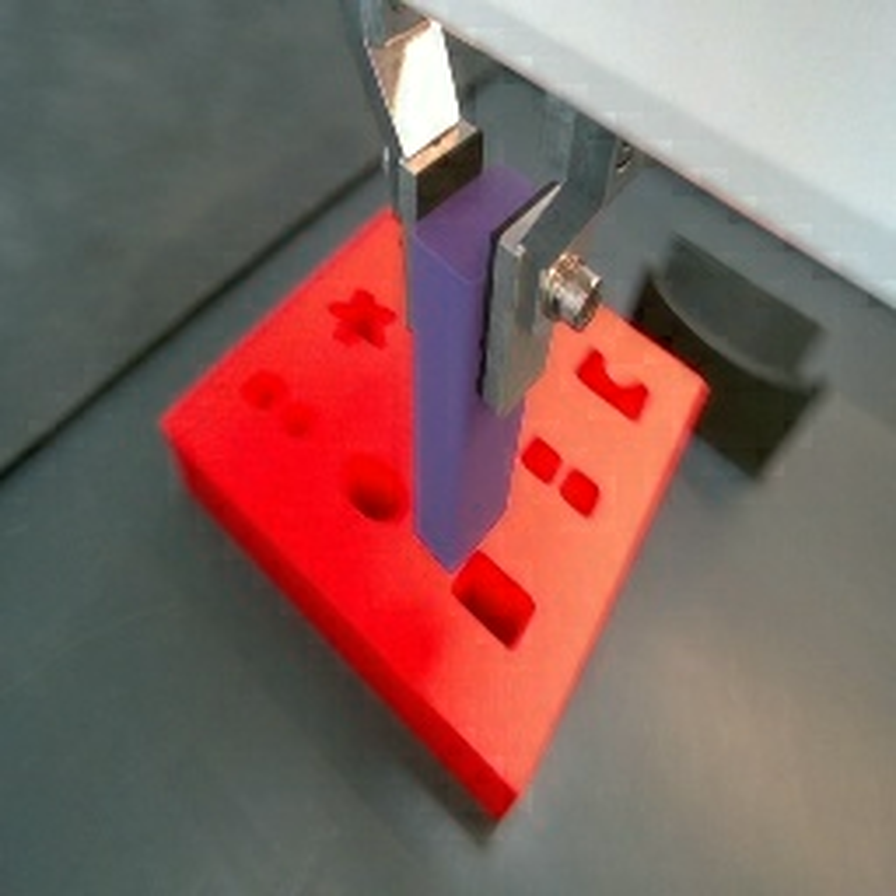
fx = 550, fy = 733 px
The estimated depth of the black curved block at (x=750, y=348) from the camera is 42 cm.
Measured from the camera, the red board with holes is 29 cm away.
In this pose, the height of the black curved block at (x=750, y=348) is 6 cm.
